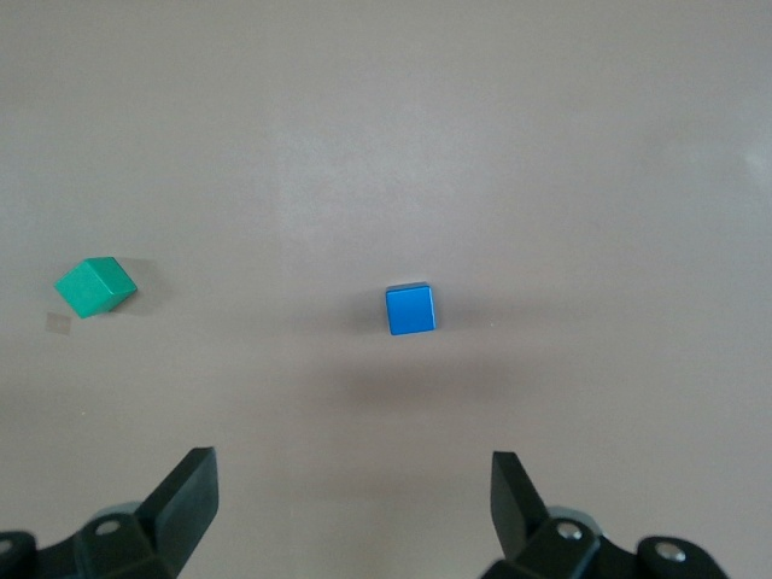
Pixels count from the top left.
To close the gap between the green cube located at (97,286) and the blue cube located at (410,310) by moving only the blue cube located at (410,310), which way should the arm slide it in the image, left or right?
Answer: left
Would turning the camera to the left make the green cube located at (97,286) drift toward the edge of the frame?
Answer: no
